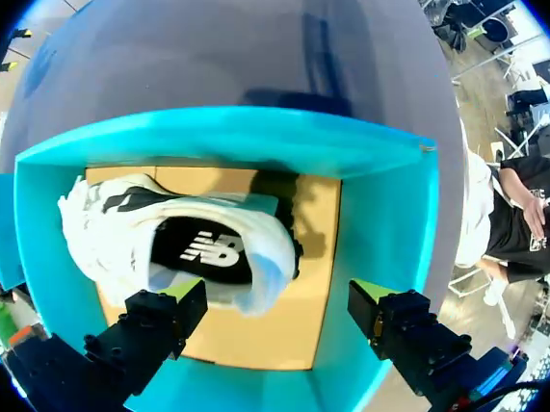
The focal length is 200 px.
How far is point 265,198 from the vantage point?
20.0cm

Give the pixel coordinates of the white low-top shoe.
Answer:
(166, 244)

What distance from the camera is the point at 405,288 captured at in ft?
0.30

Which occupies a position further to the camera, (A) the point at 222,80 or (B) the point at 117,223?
(A) the point at 222,80

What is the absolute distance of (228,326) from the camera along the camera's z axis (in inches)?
8.80

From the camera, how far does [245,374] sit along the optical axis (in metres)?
0.22

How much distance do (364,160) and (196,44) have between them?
26.6 centimetres

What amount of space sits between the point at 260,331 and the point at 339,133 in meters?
0.24

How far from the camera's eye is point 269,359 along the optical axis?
22.8 cm

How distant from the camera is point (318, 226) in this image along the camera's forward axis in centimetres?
21.7

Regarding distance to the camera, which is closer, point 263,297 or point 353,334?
point 263,297

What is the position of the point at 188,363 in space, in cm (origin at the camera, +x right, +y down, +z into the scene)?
(-13.1, 23.5, 21.6)

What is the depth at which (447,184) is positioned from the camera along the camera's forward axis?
0.22m

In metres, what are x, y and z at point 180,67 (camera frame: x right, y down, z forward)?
(-0.125, -0.181, 0.201)

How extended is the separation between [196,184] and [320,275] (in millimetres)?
173

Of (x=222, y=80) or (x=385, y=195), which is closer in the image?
(x=385, y=195)

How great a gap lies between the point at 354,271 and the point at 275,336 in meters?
0.14

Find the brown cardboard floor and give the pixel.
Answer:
[309,259]

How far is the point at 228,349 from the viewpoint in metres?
0.23
